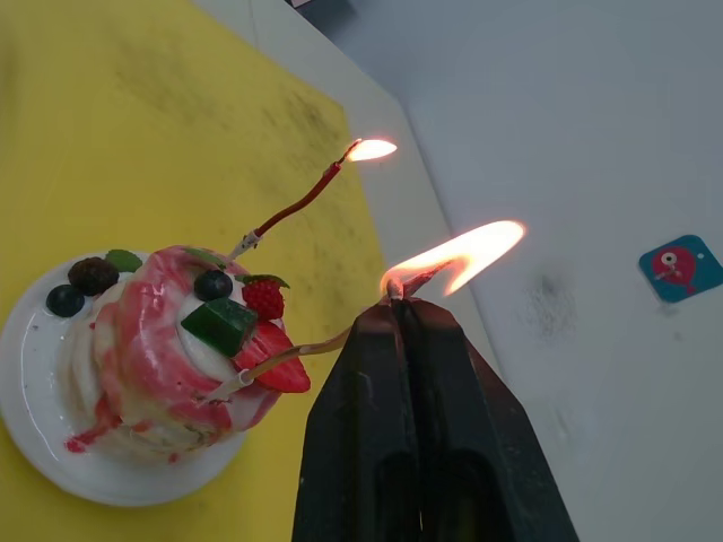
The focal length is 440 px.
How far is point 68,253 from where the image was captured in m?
0.217

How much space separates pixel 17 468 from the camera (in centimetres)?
16.7

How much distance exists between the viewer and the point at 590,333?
0.585 m

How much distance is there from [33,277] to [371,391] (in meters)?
0.203

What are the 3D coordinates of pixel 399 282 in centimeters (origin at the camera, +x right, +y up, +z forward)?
(0.9, -0.4, 10.9)

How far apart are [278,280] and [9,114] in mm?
171

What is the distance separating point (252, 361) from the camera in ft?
0.555

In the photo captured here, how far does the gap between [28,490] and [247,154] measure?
0.277 meters

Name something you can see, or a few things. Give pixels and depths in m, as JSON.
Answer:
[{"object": "burning match", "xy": [394, 287], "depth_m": 0.107}]

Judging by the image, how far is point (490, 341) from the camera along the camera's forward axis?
2.175ft

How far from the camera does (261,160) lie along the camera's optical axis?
38.4cm

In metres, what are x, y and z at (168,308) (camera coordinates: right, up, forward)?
(-0.074, -0.015, 0.166)

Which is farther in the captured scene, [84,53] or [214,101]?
[214,101]

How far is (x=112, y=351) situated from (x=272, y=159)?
26.9 centimetres

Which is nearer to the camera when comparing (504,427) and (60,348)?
(504,427)

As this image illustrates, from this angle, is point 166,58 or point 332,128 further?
point 332,128

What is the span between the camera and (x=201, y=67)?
1.240 feet

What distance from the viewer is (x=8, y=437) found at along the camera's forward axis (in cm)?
16.9
